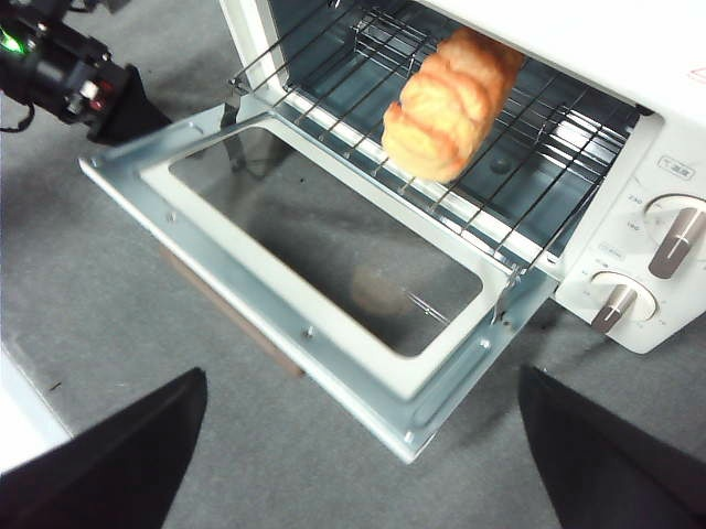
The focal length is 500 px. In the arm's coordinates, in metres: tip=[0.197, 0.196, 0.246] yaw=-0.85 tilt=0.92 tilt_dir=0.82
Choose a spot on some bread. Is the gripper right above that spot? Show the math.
Bread: pixel (452, 99)
Where the gripper would land: (405, 495)
Gap right in the picture ≈ 0.042 m
Gap up in the picture ≈ 0.207 m
Picture right, in the arm's axes = (cos(yaw), sin(yaw)) = (cos(-0.85), sin(-0.85)) = (0.660, -0.751)
Picture up, in the arm's axes = (-sin(yaw), cos(yaw)) = (0.751, 0.660)
Move = gap right · picture right + gap up · picture up = 0.042 · (0.660, -0.751) + 0.207 · (0.751, 0.660) = (0.183, 0.105) m
Goal = tip + move = (0.197, 0.196) + (0.183, 0.105) = (0.380, 0.301) m
Length of the move = √(0.183² + 0.105²) = 0.211 m
Lined up (within 0.02 m)? 0.211 ≥ 0.02, so no
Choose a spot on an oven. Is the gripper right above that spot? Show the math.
Oven: pixel (393, 281)
Where the gripper would land: (405, 495)
Gap right in the picture ≈ -0.003 m
Gap up in the picture ≈ 0.149 m
Picture right, in the arm's axes = (cos(yaw), sin(yaw)) = (cos(-0.85), sin(-0.85)) = (0.660, -0.751)
Picture up, in the arm's axes = (-sin(yaw), cos(yaw)) = (0.751, 0.660)
Move = gap right · picture right + gap up · picture up = -0.003 · (0.660, -0.751) + 0.149 · (0.751, 0.660) = (0.110, 0.101) m
Goal = tip + move = (0.197, 0.196) + (0.110, 0.101) = (0.307, 0.297) m
Length of the move = √(0.110² + 0.101²) = 0.149 m
Lined up (within 0.02 m)? 0.149 ≥ 0.02, so no
